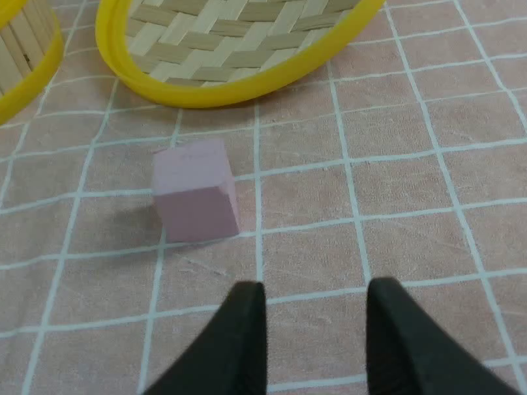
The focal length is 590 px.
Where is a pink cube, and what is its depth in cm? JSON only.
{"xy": [194, 187], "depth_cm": 26.8}
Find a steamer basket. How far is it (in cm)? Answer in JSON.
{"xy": [237, 2], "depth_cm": 42.6}
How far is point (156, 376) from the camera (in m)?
0.241
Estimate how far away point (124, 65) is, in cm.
40.2
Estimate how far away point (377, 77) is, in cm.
36.9
